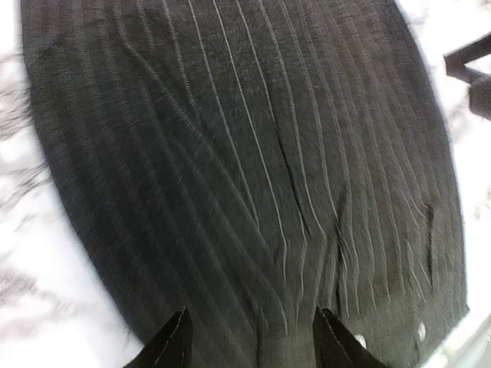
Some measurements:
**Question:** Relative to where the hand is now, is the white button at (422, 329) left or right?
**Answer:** right

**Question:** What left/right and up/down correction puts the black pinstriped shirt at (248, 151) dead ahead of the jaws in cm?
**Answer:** left 0.2 cm; up 4.9 cm

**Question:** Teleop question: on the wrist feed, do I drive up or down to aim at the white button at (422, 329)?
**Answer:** down

